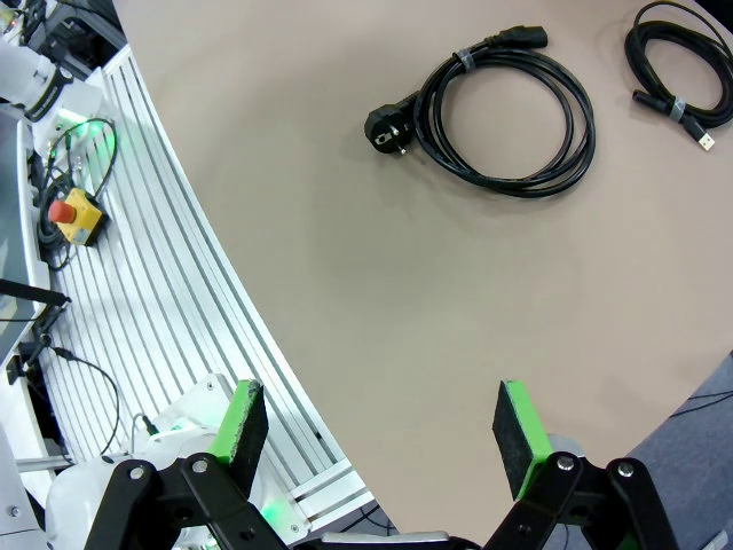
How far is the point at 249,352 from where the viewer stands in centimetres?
52.0

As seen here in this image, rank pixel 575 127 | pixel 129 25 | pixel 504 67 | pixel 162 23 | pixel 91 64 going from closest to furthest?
pixel 575 127 < pixel 504 67 < pixel 162 23 < pixel 129 25 < pixel 91 64

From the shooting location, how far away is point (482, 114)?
0.33 m

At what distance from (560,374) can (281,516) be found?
38.0 centimetres

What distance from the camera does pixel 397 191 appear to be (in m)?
0.34

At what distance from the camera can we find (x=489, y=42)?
1.068 feet

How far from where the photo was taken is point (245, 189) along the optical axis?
38.5 centimetres

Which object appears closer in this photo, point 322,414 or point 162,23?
point 322,414

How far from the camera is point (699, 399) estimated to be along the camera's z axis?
935 millimetres

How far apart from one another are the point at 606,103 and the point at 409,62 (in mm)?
190

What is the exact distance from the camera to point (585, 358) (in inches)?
10.97

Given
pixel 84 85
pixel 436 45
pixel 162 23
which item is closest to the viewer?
pixel 436 45

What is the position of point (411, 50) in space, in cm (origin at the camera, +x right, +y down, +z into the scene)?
(4.3, -22.9, 36.3)

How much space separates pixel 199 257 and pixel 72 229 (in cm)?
28.2

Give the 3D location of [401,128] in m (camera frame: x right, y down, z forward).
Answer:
(0.027, -0.126, 0.321)

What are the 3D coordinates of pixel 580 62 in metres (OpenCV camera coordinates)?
(0.199, -0.208, 0.314)

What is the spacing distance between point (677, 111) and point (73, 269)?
93.3 cm

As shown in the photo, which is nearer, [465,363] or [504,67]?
[465,363]

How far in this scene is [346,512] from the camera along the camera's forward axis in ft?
1.48

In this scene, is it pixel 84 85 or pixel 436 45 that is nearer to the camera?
pixel 436 45

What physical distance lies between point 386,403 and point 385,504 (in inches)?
3.33

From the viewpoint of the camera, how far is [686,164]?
274mm

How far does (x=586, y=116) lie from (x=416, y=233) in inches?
7.13
